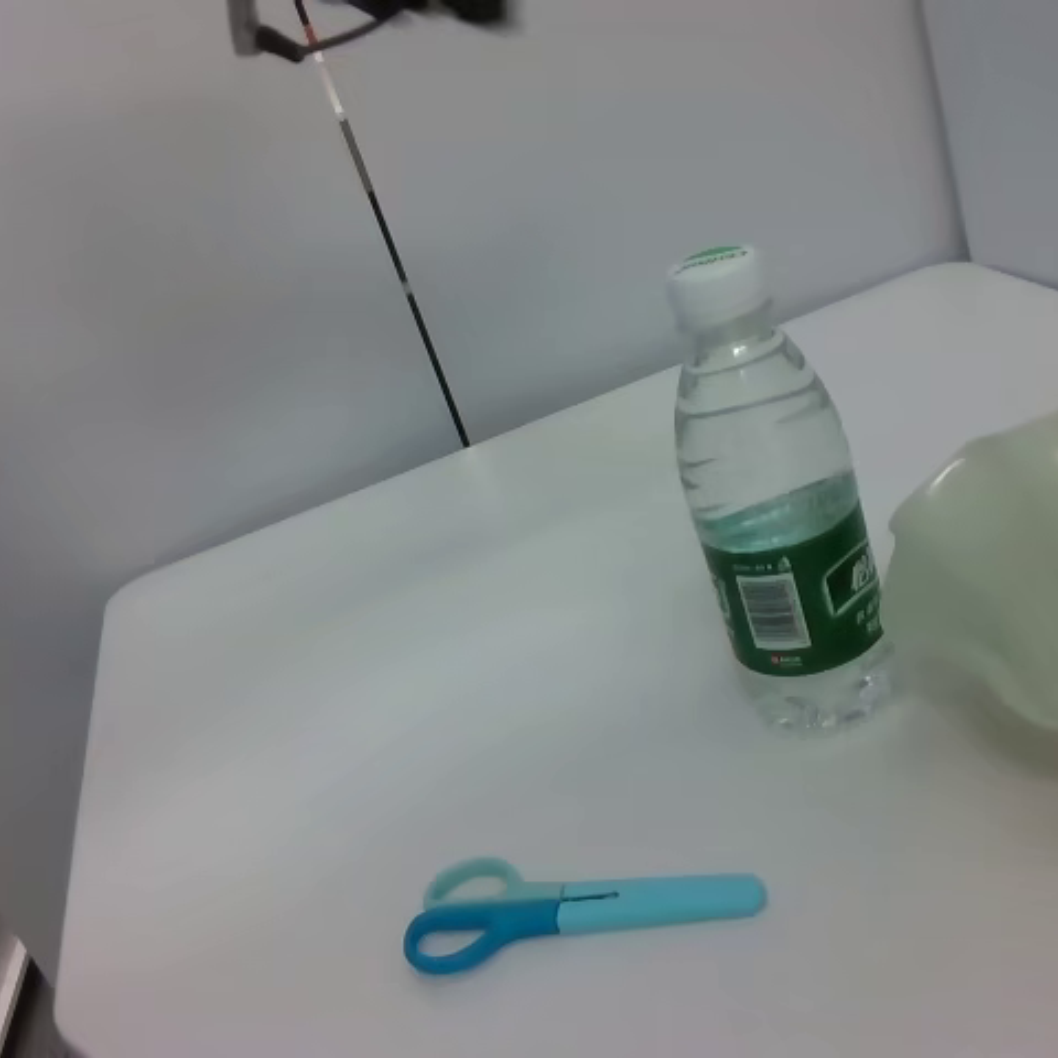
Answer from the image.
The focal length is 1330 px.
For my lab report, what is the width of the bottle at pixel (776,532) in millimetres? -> 58
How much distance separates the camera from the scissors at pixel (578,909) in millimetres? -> 442
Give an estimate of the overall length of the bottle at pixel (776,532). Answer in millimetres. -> 179
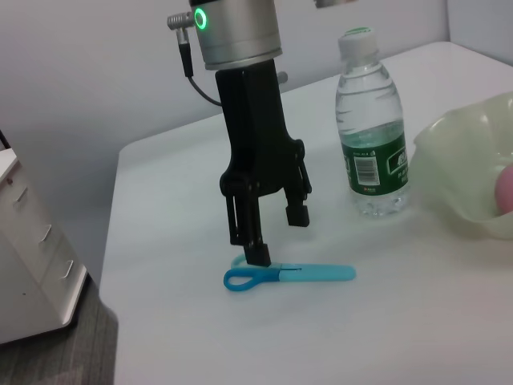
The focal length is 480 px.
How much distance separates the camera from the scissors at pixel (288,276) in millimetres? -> 441
